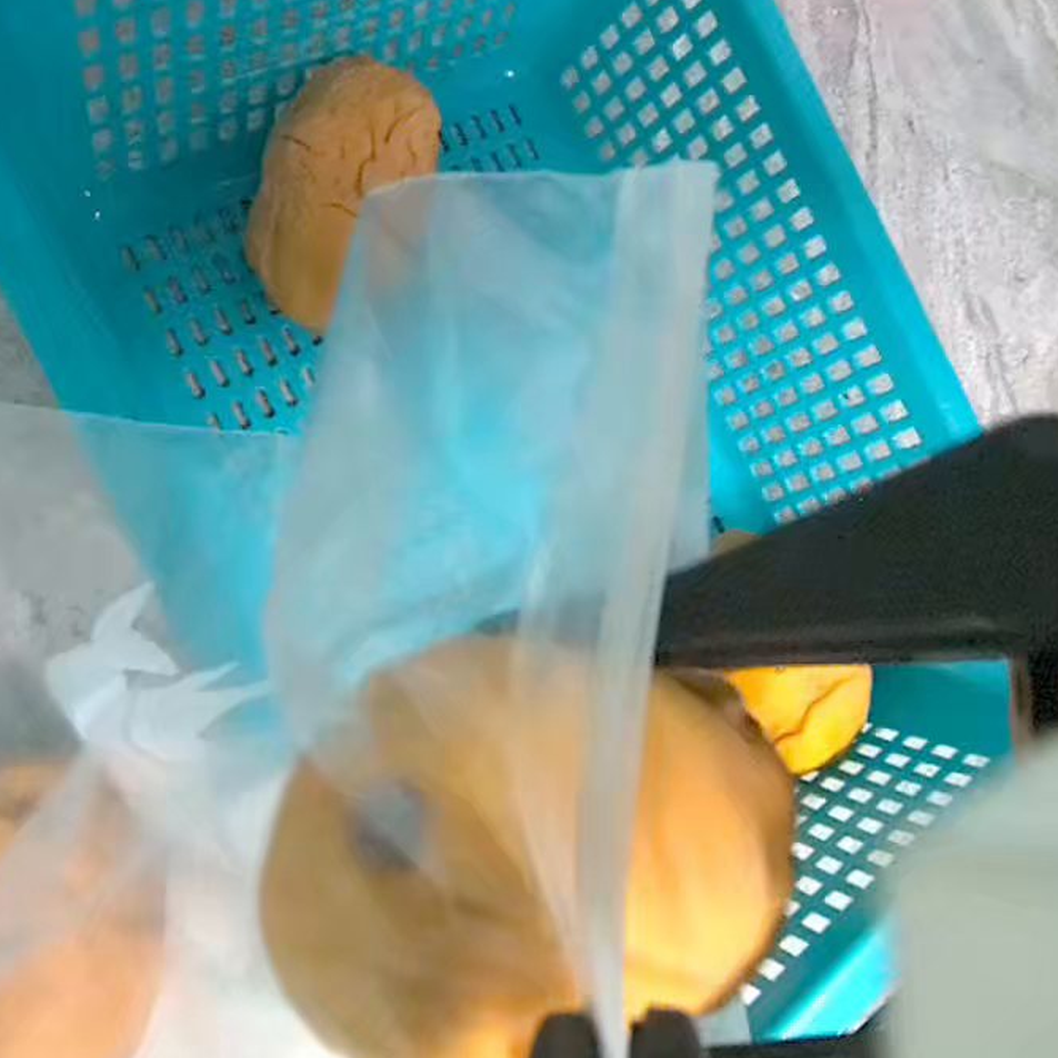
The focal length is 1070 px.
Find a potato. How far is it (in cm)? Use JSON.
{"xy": [363, 124], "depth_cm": 36.1}
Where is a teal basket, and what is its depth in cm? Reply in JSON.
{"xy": [110, 32], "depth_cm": 31.1}
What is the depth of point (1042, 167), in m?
0.59
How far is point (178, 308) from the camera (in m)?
0.38
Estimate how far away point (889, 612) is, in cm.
11.8
